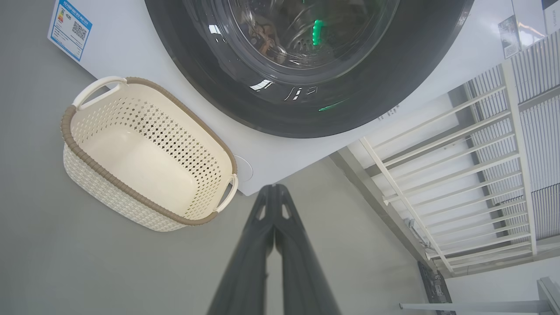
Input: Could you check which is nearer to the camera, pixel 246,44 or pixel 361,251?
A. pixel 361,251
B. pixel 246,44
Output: B
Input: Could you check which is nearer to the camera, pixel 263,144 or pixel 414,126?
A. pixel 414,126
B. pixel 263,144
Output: B
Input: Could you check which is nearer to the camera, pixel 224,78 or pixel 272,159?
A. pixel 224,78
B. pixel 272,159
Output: A
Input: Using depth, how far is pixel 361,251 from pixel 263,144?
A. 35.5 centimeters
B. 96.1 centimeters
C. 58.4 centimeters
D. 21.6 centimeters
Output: B
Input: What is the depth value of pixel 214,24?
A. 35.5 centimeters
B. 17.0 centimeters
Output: A
